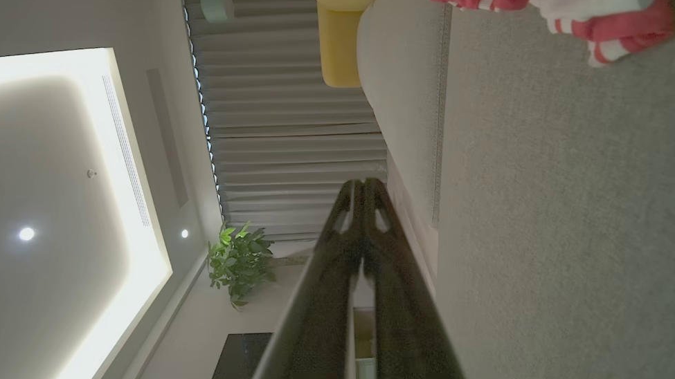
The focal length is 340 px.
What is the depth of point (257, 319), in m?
3.064
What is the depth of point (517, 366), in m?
0.221
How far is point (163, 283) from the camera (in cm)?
304.4
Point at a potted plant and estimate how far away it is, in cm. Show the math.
Position in the image: (237, 260)
Edge pixels: (237, 233), (244, 305)
Size in pixels = √((244 - 237)² + (305 - 233)²) = 72 px
Real size ≈ 70.3 cm
Distance from the camera = focal length × real size / size in pixels = 340 × 70.3 / 72 = 332.0 cm
